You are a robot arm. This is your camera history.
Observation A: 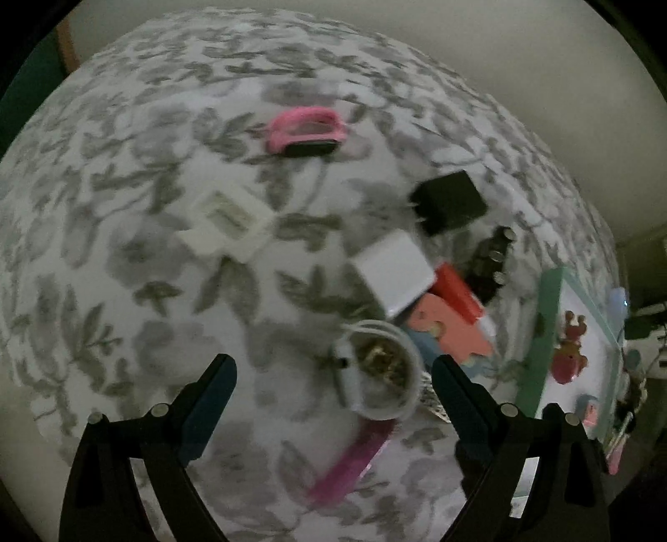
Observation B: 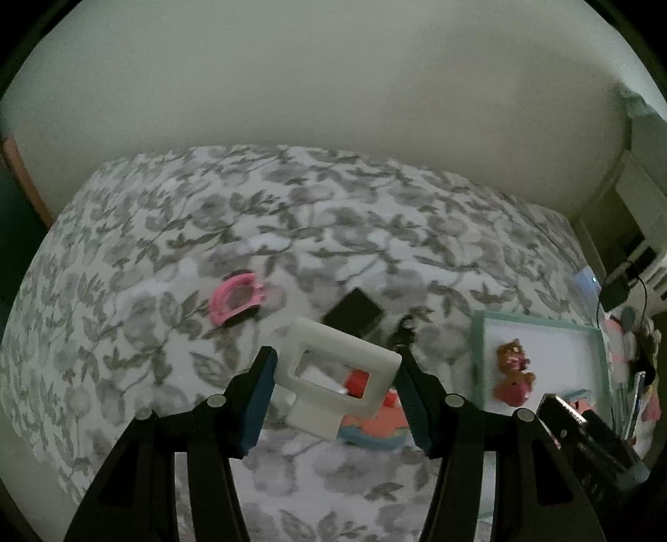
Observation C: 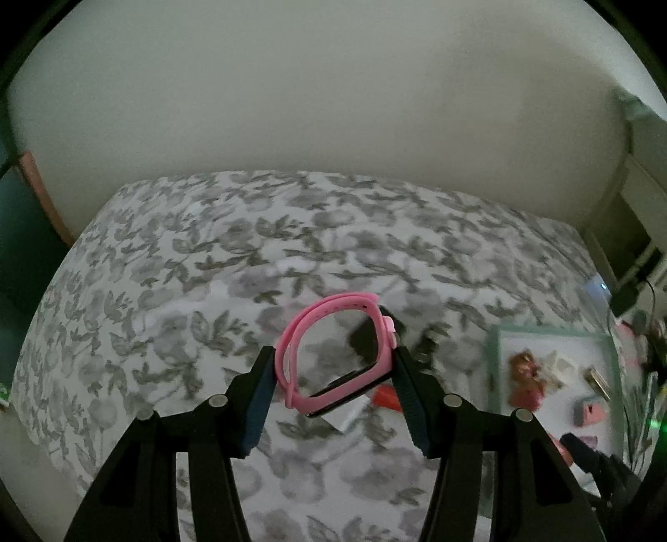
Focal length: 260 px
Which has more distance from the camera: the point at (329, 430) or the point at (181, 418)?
The more distant is the point at (329, 430).
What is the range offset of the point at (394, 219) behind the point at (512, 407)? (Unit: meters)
Close to 0.177 m.
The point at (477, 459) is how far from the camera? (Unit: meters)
The depth is 0.046 m.
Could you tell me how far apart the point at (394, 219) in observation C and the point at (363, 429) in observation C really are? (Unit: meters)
Just about 0.315 m.
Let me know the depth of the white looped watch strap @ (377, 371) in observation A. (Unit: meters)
Roughly 0.144 m.
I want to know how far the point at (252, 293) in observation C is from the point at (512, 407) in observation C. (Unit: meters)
~0.359 m
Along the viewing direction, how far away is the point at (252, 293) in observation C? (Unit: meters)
Estimated at 0.323 m.
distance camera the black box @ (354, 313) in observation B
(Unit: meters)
Looks like 0.250 m.
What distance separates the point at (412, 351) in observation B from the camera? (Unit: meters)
Close to 0.260 m.
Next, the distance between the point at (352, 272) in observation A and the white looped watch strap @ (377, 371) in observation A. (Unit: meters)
Approximately 0.066 m.
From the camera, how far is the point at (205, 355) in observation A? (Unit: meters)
Somewhere near 0.139 m.
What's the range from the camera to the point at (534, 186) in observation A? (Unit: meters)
About 0.241 m from the camera.
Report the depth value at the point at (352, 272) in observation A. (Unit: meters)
I'd estimate 0.169 m.
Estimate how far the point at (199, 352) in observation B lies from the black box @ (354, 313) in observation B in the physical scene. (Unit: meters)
Approximately 0.172 m.
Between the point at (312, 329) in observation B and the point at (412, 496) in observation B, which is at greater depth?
That would be the point at (412, 496) in observation B.
